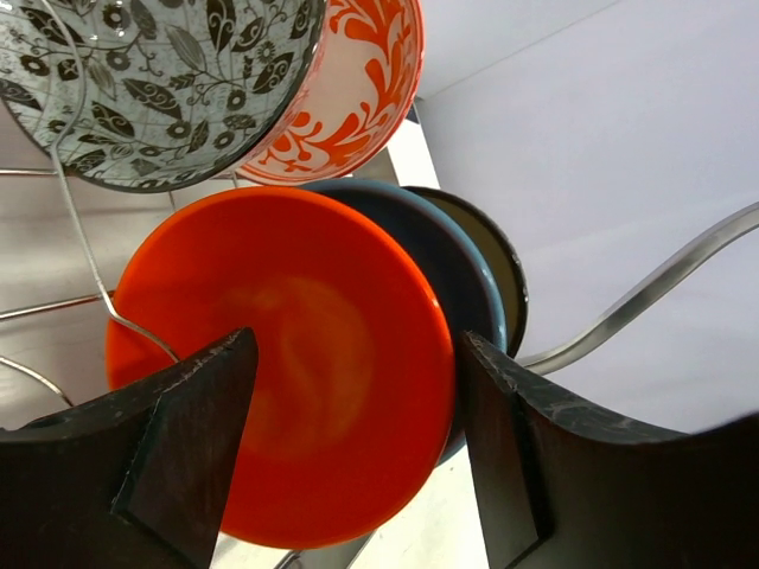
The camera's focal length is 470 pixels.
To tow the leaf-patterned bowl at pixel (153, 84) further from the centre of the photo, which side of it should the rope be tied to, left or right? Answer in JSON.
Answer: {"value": "left"}
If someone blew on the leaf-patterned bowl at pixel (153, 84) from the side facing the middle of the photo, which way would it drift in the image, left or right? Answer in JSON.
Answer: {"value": "left"}
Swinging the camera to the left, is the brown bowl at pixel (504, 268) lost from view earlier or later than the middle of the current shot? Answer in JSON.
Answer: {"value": "earlier"}
